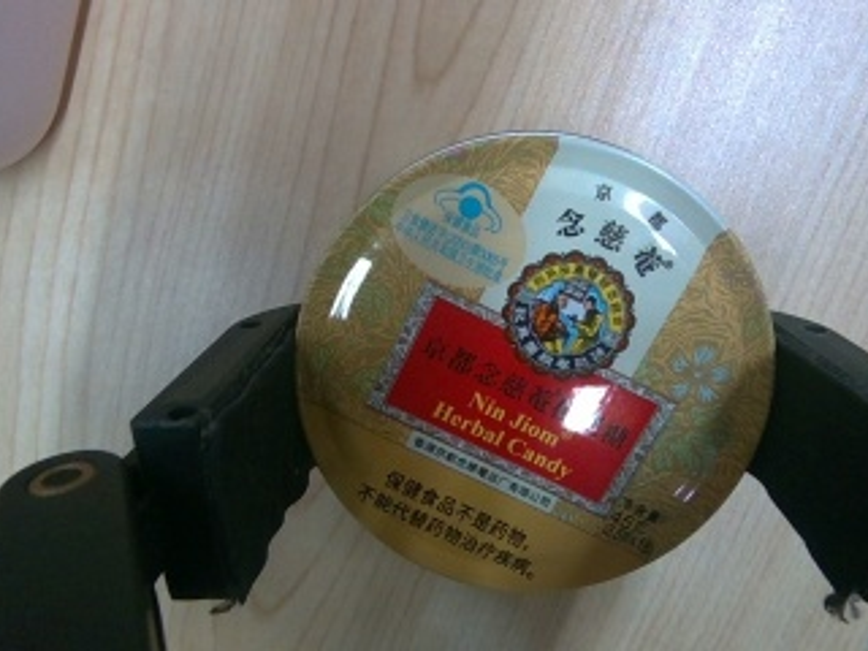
Please check if the round herbal candy tin's width goes beyond 12 centimeters. Reply YES or NO.

NO

